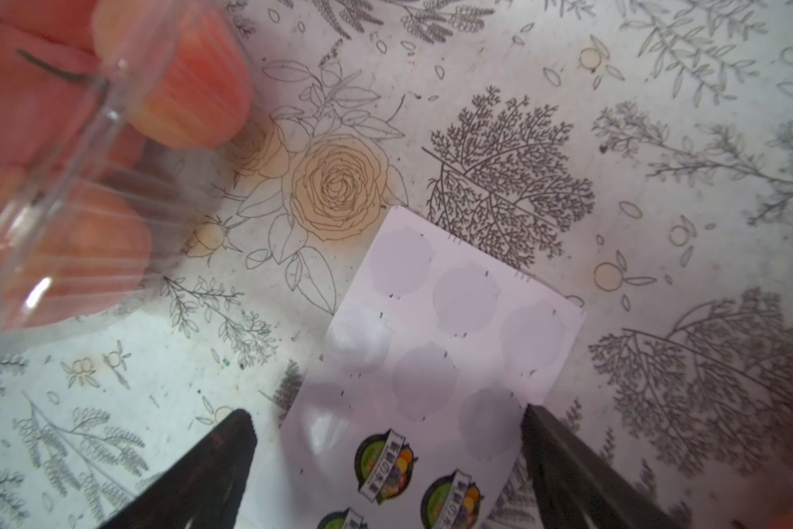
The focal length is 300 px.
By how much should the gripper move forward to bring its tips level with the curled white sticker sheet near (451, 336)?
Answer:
~0.019 m.
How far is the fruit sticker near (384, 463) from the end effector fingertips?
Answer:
~0.018 m.
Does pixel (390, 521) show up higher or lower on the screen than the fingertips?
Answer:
Lower.
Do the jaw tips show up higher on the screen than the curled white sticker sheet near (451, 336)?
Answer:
No.
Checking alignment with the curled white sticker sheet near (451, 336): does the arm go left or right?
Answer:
Right.
